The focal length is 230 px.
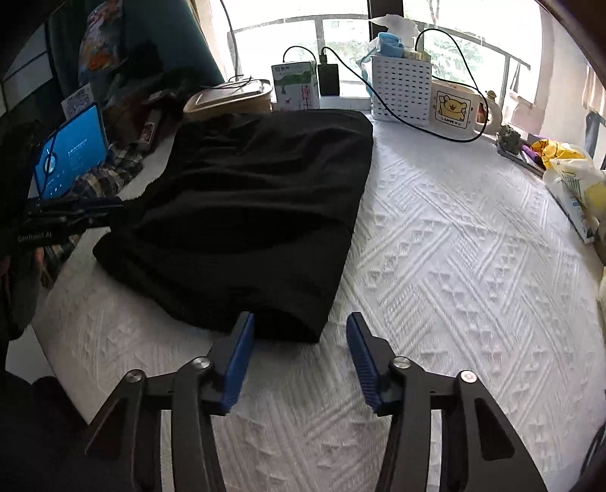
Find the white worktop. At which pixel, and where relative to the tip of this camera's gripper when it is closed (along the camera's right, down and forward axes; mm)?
(454, 265), offset (110, -31, 14)

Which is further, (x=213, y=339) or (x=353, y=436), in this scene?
(x=213, y=339)

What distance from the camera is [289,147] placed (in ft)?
0.686

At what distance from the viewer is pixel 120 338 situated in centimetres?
13.4

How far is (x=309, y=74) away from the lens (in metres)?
0.270

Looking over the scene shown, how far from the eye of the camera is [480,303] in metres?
0.122

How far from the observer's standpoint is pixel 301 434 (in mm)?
96

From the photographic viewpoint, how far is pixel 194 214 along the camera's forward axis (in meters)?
0.153

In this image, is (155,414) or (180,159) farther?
(180,159)

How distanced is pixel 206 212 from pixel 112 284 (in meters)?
0.130

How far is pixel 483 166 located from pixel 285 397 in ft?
1.094

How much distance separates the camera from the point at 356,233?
0.173 meters

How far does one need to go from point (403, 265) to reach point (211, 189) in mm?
159

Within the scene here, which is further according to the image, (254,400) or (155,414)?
(254,400)

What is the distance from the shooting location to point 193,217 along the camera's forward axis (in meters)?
0.153

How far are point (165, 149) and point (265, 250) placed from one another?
36.0 centimetres

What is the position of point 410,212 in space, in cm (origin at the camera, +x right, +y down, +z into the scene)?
(9.3, -3.9, 18.0)

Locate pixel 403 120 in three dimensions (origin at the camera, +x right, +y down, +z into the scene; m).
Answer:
(0.157, -0.210, 0.289)
